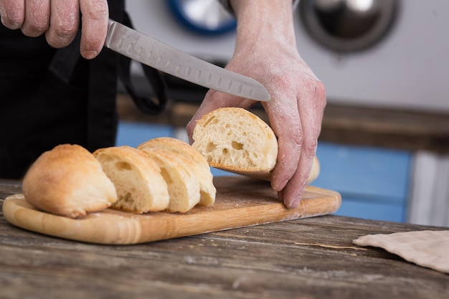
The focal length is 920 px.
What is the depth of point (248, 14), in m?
1.204
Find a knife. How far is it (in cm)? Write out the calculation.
Location: (181, 64)
Opposite edges: (107, 34), (268, 98)
Size in pixels = sqrt((268 - 107)^2 + (98 - 34)^2) = 173 px
True size: about 19.1 cm
Depth = focal length * true size / size in pixels = 920 * 19.1 / 173 = 101.6 cm
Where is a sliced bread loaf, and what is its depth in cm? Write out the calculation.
Location: (68, 183)
Opposite edges: (25, 176), (115, 191)
Size in pixels = sqrt((115 - 25)^2 + (191 - 176)^2) = 91 px
True size: about 8.7 cm
Depth = focal length * true size / size in pixels = 920 * 8.7 / 91 = 88.0 cm
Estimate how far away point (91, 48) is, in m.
0.975
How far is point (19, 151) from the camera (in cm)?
135.7
